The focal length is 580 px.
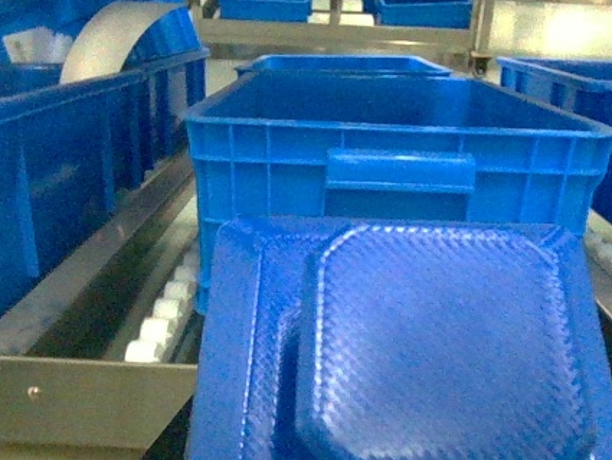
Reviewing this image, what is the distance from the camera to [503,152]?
405 mm

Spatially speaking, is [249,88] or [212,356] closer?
[212,356]

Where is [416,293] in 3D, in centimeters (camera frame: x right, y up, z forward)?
(1.2, -0.7, 6.1)

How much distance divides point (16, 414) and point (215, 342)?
39.6 centimetres

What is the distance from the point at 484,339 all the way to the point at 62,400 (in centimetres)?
38.9

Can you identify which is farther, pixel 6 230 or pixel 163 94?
pixel 163 94

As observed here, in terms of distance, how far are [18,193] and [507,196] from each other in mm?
387

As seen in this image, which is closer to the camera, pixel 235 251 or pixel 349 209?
pixel 235 251

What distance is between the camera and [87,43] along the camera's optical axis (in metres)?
0.768

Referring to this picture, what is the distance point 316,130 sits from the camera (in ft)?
1.321

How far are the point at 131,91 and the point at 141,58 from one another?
12.8 centimetres

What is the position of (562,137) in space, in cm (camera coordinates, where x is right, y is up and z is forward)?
(17.8, 6.4, 39.7)

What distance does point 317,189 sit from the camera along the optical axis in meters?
0.422

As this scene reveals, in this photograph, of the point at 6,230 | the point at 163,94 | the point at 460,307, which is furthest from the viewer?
the point at 163,94

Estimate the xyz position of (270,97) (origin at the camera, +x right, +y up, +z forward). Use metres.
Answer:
(-0.049, 0.186, 0.821)

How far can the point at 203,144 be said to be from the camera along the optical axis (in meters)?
0.418

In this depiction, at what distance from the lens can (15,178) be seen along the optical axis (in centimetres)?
47.4

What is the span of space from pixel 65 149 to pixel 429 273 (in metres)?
0.567

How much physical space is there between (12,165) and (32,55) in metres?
0.456

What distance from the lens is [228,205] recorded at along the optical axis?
434 mm

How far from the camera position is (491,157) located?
0.408 metres

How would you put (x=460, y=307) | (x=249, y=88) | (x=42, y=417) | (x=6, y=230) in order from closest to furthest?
(x=460, y=307) → (x=42, y=417) → (x=6, y=230) → (x=249, y=88)

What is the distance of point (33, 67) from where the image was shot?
0.802 meters
